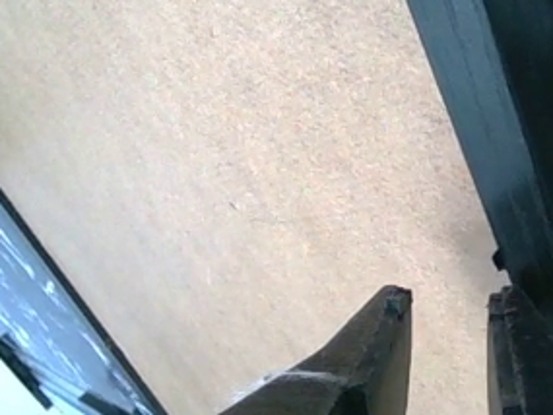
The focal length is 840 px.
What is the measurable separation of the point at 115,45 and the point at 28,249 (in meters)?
0.256

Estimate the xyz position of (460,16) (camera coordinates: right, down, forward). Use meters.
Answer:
(0.025, -0.026, 0.112)

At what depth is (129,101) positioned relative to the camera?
0.234 m

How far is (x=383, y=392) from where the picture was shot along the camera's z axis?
117 millimetres

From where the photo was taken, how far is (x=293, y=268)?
22.4 cm

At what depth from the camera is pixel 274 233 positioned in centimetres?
21.8

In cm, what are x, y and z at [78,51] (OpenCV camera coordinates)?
(-4.9, -4.1, 23.7)

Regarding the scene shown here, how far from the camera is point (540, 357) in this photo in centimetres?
10.0

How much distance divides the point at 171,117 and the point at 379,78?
8.7 cm

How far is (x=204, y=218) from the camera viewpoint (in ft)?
0.813

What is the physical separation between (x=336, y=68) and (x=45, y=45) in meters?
0.125

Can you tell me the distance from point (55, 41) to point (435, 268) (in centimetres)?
13.0

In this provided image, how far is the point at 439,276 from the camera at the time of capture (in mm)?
170

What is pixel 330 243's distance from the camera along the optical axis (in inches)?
7.77

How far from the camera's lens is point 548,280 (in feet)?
0.440

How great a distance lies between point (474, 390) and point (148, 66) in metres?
0.108

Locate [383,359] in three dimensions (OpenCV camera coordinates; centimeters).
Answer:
(1.5, 2.1, 11.5)
